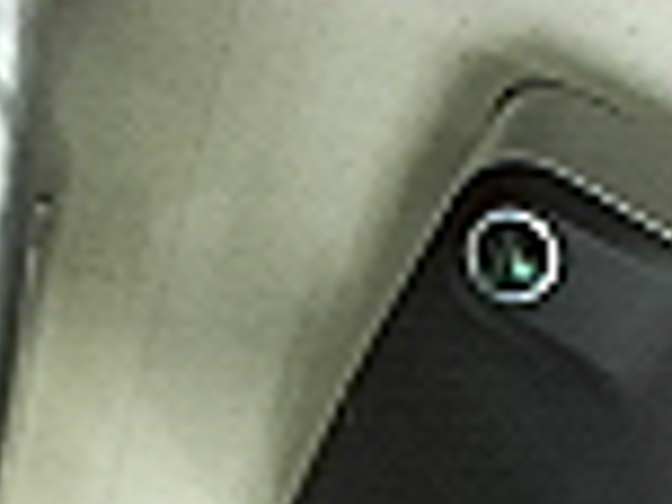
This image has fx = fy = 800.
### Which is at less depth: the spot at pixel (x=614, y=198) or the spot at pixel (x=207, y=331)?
spot at pixel (x=614, y=198)

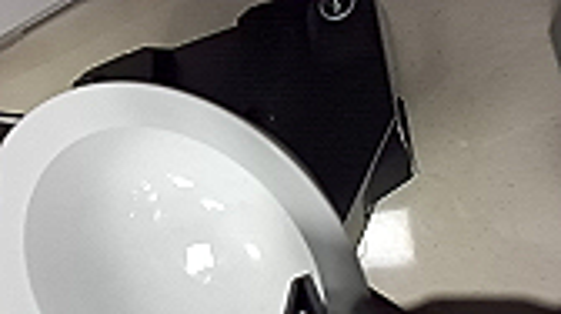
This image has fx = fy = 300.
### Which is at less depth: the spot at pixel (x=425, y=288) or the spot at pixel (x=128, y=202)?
spot at pixel (x=128, y=202)

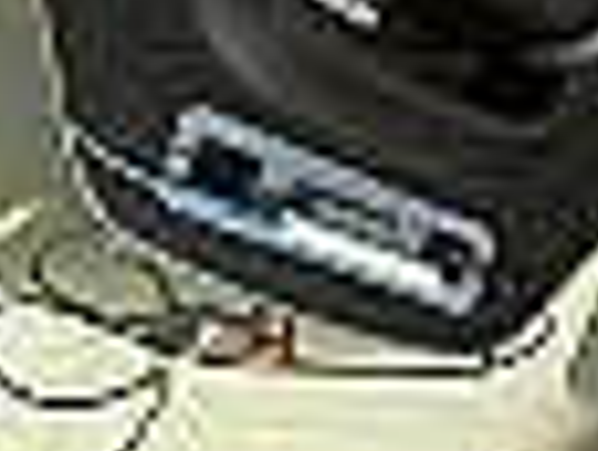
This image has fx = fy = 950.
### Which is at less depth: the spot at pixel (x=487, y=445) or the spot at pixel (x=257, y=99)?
spot at pixel (x=257, y=99)

